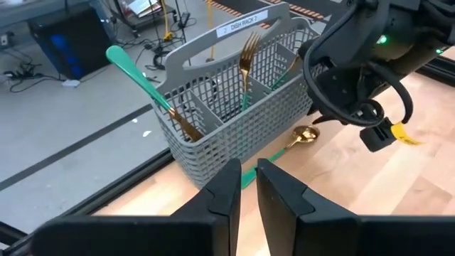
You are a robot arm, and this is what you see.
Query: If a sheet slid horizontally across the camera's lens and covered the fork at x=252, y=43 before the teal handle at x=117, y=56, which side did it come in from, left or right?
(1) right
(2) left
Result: 1
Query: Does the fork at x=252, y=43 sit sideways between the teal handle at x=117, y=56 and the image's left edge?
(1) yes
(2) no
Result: 2
